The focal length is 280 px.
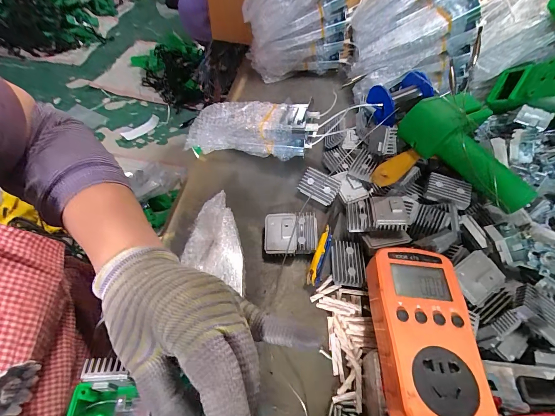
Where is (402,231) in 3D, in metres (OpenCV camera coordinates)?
(0.128, 0.024, 0.288)

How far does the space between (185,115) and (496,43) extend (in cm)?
140.9

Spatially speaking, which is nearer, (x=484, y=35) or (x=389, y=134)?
(x=389, y=134)

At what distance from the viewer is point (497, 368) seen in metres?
0.225

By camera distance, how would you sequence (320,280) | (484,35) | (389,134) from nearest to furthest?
(320,280) < (389,134) < (484,35)

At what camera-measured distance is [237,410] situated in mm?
134

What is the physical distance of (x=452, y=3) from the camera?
405mm

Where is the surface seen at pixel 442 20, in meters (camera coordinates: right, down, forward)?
(0.232, -0.263, 0.396)

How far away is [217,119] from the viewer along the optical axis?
1.220ft

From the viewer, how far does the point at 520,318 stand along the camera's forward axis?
0.774ft

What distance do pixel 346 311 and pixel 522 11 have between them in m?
0.492

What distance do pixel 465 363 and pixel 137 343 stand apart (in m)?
0.214

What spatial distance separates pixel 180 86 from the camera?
1.635m

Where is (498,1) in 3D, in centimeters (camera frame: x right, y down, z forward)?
(32.3, -30.2, 41.2)

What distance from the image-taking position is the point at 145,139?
142.2 centimetres

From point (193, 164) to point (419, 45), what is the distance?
0.367m

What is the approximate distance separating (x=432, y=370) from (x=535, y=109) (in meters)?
0.360

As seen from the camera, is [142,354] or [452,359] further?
[452,359]

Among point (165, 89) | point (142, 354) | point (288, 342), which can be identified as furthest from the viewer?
point (165, 89)

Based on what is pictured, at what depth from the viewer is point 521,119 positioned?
36.1 centimetres

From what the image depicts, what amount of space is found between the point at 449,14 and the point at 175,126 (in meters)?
1.358

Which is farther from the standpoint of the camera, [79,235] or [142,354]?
[79,235]

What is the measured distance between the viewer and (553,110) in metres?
0.345
